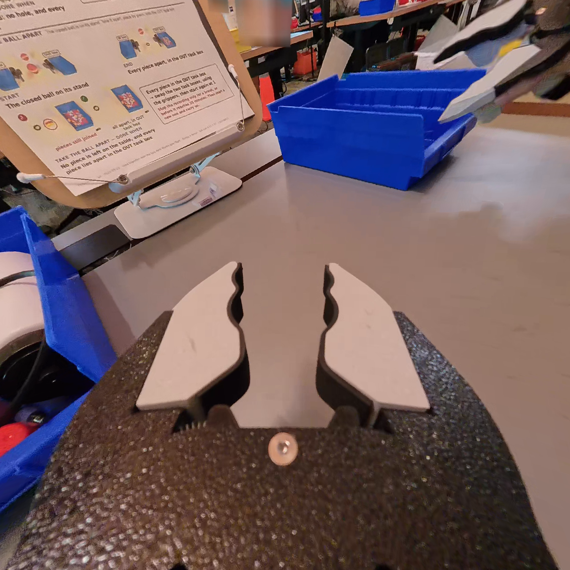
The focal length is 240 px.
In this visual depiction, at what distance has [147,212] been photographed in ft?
1.465

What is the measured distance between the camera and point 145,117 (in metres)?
0.307

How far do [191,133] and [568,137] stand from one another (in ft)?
1.974

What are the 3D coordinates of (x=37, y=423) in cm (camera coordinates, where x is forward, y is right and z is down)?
(16.3, -16.9, 9.4)

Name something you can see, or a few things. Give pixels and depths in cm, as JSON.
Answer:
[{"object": "bin", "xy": [354, 135], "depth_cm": 35.4}, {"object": "grey table", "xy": [401, 246], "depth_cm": 29.1}]

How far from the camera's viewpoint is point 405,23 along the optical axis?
97.28 inches

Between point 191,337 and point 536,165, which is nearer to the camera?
point 191,337

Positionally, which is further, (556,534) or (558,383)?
(558,383)

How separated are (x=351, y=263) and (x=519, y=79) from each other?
260 mm

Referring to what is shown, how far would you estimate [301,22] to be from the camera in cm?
423.2

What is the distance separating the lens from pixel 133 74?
298 millimetres

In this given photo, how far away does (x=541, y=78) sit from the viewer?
0.254 m

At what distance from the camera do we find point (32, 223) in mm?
283

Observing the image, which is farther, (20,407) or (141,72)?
(141,72)

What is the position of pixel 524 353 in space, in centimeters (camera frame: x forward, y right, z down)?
(19.2, 19.2, 5.5)

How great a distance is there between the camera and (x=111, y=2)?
0.928ft

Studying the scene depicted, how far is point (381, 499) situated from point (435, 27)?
4.630 m

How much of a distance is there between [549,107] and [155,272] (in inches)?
29.91
